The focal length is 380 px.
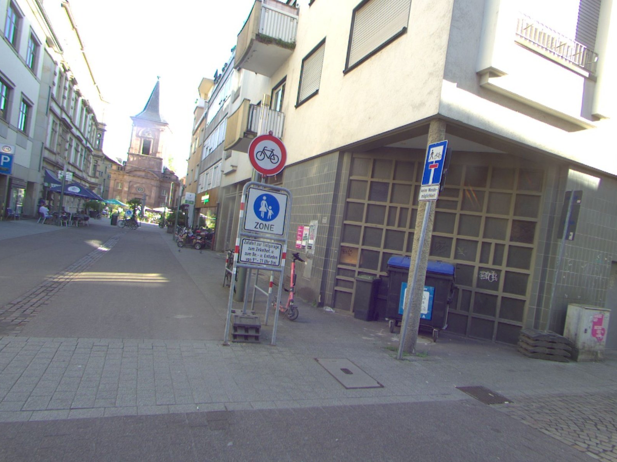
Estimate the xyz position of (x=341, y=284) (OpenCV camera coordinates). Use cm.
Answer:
(78, 121, 889)

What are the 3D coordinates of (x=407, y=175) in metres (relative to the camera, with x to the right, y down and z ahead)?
(2.23, -1.20, 8.51)

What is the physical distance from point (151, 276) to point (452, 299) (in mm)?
7800

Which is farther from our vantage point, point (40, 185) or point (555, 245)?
point (40, 185)

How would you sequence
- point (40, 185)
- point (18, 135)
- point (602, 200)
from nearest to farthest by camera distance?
point (602, 200)
point (18, 135)
point (40, 185)

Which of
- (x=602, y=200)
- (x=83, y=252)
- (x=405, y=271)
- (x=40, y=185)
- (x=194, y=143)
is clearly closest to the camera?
(x=405, y=271)

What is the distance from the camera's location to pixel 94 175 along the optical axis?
53718 mm

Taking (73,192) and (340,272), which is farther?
(73,192)

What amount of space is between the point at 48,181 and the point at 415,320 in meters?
32.8

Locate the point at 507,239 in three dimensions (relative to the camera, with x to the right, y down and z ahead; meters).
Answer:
(4.01, 0.17, 7.59)

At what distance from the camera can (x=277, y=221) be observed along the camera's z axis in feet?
17.6

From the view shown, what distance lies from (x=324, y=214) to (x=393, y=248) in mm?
1883

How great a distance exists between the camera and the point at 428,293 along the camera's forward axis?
6.95 meters

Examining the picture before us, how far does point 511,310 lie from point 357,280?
3.13m

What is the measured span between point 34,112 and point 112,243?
503 inches

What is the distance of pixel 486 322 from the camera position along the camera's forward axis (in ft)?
25.3

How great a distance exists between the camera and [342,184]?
8.90 meters

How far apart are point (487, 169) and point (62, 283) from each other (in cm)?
908

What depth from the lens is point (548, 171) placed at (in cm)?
744

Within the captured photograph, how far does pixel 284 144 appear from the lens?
19.1 feet

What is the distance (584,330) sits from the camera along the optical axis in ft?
22.8

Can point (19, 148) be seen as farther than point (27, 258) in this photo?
Yes

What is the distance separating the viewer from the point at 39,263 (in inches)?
391
